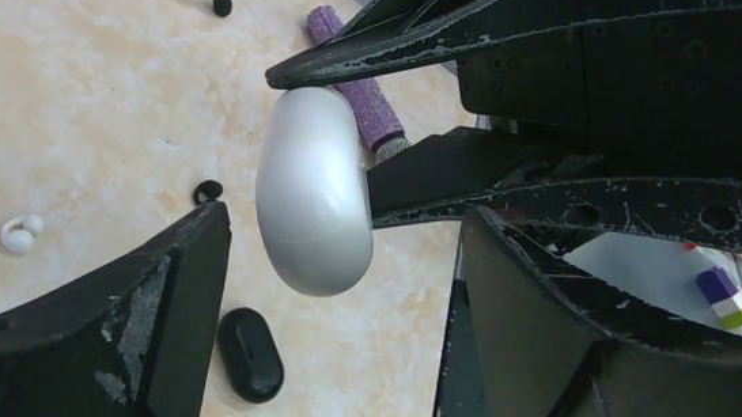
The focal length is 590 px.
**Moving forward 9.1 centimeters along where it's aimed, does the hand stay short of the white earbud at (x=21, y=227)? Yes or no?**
yes

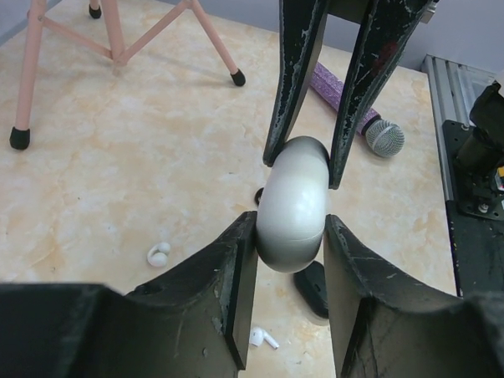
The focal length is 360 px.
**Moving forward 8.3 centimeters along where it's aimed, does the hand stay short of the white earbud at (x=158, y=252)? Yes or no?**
yes

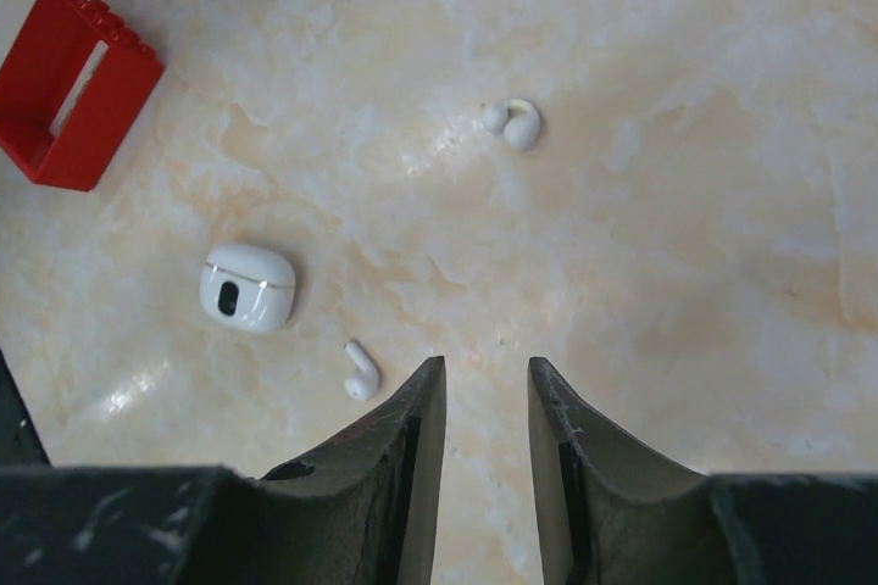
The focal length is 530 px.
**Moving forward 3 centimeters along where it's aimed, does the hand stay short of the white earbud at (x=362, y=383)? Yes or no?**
yes

